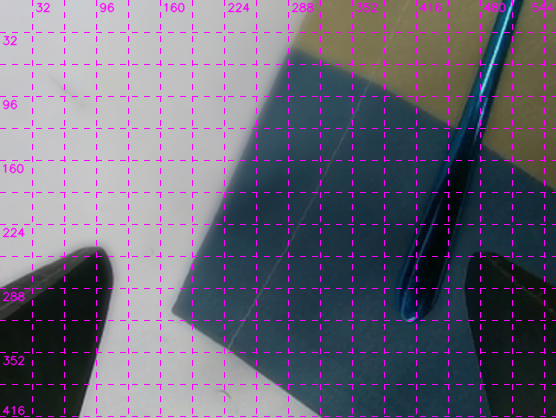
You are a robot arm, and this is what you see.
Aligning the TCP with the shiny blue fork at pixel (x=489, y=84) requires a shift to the right.
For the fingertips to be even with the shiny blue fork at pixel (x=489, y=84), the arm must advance 4.0 cm.
